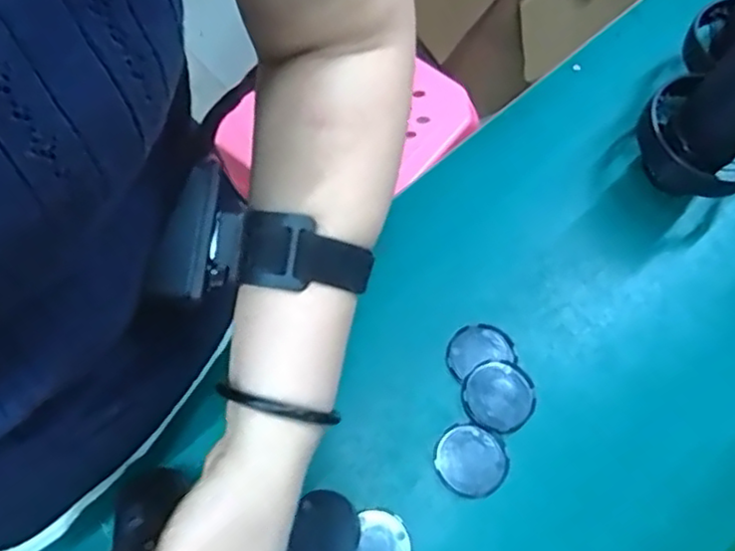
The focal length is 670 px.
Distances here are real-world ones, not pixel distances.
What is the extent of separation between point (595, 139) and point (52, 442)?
48.2cm

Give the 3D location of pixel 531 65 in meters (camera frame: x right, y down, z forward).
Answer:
(0.286, -0.368, 1.167)

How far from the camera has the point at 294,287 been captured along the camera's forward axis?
30.3 centimetres

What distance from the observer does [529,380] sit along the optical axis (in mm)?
488

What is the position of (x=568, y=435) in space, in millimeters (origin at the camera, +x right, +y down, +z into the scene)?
(143, 114, 477)

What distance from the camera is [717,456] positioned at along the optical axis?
0.484 meters

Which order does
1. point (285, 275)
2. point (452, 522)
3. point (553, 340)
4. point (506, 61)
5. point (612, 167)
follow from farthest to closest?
point (506, 61) > point (612, 167) > point (553, 340) > point (452, 522) > point (285, 275)

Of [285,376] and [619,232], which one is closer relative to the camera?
[285,376]

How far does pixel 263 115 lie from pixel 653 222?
14.26 inches

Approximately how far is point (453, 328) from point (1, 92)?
1.303ft

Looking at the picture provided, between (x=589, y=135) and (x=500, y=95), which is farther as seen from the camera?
(x=500, y=95)

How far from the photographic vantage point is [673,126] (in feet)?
1.718

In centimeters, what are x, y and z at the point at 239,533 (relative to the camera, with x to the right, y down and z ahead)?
(-5.4, 10.9, 28.3)

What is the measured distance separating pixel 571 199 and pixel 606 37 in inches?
6.96

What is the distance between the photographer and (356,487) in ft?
1.498

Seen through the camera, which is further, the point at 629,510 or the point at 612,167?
the point at 612,167

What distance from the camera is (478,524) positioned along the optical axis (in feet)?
1.513

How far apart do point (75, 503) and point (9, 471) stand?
0.228ft

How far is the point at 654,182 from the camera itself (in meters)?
0.563

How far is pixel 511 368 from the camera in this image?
49.1 centimetres

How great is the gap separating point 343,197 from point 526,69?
0.980 m

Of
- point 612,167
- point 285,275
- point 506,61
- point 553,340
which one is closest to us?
point 285,275

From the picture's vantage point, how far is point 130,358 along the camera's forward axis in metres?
0.321
